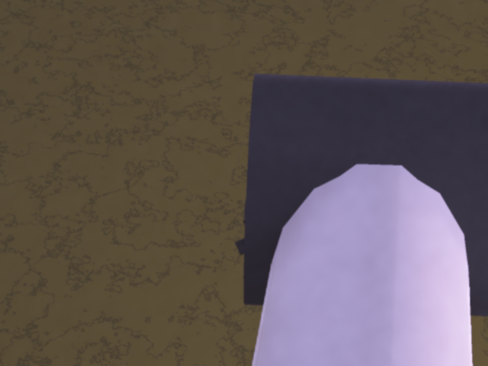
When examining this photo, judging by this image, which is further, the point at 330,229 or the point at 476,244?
the point at 476,244

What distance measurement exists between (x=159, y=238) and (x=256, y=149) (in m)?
1.497

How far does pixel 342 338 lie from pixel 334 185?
9.6 cm

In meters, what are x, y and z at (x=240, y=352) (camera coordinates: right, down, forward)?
(-0.006, 0.272, 1.761)

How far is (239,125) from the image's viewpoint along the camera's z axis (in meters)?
2.183

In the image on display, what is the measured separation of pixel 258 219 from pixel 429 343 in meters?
0.107

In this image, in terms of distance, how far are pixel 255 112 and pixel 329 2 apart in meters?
2.083

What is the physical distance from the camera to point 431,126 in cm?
46.7

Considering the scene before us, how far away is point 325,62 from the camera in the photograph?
2.342 metres

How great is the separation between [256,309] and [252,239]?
4.522ft

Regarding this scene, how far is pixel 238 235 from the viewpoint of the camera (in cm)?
195.6

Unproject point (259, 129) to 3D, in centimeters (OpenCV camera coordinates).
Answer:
(0.7, -2.3, 46.7)

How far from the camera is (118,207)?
2.006 meters

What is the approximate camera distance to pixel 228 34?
2413 mm

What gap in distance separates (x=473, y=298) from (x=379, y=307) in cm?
10.6

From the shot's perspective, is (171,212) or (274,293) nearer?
(274,293)

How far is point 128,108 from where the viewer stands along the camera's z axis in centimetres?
221.8

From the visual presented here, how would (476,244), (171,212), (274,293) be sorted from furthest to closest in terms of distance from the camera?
(171,212)
(476,244)
(274,293)

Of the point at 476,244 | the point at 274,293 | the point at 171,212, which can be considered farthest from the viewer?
the point at 171,212

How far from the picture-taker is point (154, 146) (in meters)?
2.133

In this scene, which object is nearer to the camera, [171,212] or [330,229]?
[330,229]

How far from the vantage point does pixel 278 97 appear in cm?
47.9

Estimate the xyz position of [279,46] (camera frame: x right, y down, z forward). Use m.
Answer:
(0.077, -0.297, 2.383)
